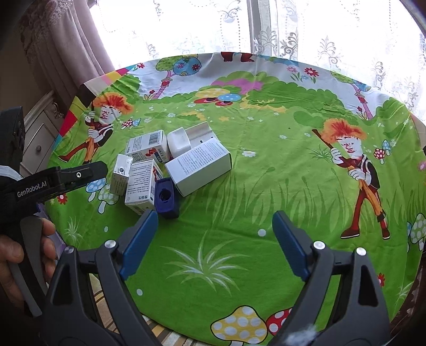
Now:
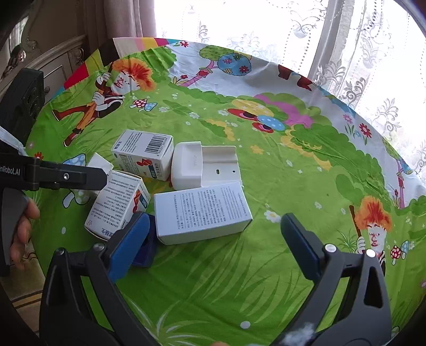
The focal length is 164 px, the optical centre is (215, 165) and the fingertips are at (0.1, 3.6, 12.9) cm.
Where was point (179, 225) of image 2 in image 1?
[186, 172]
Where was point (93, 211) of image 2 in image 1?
[128, 191]
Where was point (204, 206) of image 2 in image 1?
[197, 157]
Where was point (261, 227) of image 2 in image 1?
[243, 162]
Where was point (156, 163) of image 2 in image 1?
[159, 148]
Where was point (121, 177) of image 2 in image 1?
[139, 164]
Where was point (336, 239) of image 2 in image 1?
[308, 154]
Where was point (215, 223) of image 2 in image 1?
[207, 163]
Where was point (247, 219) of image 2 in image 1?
[226, 154]
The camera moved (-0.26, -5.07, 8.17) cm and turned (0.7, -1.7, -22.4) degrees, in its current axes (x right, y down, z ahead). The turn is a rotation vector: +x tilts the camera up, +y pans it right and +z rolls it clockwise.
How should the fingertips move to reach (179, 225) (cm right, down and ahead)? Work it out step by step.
In image 1: (186, 172)
Lens distortion: small
Corrected for the turn = (186, 172) rotated by (-0.7, 1.7, 22.4) degrees = (190, 163)
Parallax in y = 163 - 225 = -62 px
Pixels from centre = 163 - 165 = -2 px
Depth = (focal length × move down - pixels from centre × move ahead) / parallax = (164 × (-5.07) - (-2) × 8.17) / (-62) = (-831.48 - (-16.34)) / (-62) = -815.14 / (-62) = 13.1 cm
Right of the camera ≈ -3.1 cm
Down from the camera ≈ 5.1 cm
Offset = (right, down, depth) - fingertips = (-3.1, 5.1, 13.1) - (0.1, 3.6, 12.9) = (-3.2, 1.5, 0.2) cm
Between the fingers? maybe
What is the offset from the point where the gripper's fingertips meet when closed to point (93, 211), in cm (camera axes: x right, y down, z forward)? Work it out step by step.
In image 1: (128, 191)
Lens distortion: too large to triangulate
Depth ≈ 11.6 cm
Right of the camera ≈ -11.2 cm
Down from the camera ≈ 4.3 cm
Offset = (right, down, depth) - fingertips = (-11.2, 4.3, 11.6) - (0.1, 3.6, 12.9) = (-11.3, 0.7, -1.3) cm
Between the fingers? no
